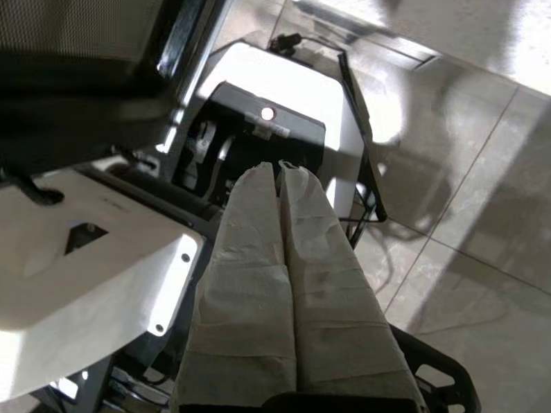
In terms of distance to the camera, between the spot at pixel 21,342 and the spot at pixel 425,212 the larger belongs to the spot at pixel 425,212.
The Euclidean distance from the spot at pixel 503,179 to the spot at pixel 195,257 measures 37.2 inches.
Of the spot at pixel 322,86 and the spot at pixel 381,65, the camera is closer to the spot at pixel 322,86.
From the lens, the spot at pixel 503,179 is about 45.3 inches away.
